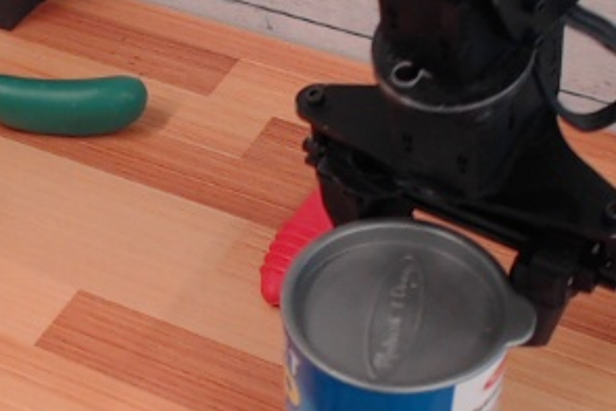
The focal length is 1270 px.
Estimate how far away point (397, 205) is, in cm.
40.5
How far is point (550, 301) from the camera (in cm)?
35.5
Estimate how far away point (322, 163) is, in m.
0.373
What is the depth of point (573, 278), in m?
0.344
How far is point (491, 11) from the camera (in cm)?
28.6
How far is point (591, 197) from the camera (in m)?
0.334
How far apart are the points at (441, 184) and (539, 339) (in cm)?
6.6
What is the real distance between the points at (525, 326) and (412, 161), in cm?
6.9
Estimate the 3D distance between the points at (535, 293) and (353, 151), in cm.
6.6
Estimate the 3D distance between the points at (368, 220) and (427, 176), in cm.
4.6
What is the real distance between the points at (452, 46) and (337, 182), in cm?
8.7
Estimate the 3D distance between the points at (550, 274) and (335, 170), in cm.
6.9
